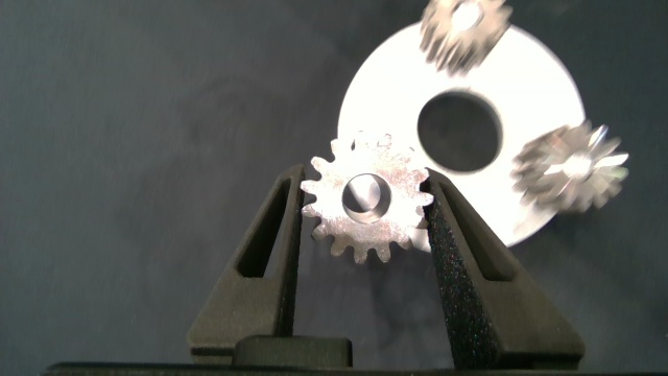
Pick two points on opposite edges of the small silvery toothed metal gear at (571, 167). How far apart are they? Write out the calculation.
Real size ≈ 4.1 cm
Edges: (562, 128), (582, 211)
Apparent size = √((582 − 562)² + (211 − 128)²) = 85 px
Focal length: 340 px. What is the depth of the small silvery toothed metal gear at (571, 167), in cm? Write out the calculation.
Depth = focal length × real size ÷ apparent size = 340 × 4.1 ÷ 85 = 16.4 cm
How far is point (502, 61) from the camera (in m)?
0.195
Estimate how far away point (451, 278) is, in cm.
9.2
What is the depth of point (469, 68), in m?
0.189
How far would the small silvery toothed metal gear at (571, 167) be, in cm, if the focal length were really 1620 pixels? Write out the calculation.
Depth = focal length × real size ÷ apparent size = 1620 × 4.1 ÷ 85 = 78.1 cm
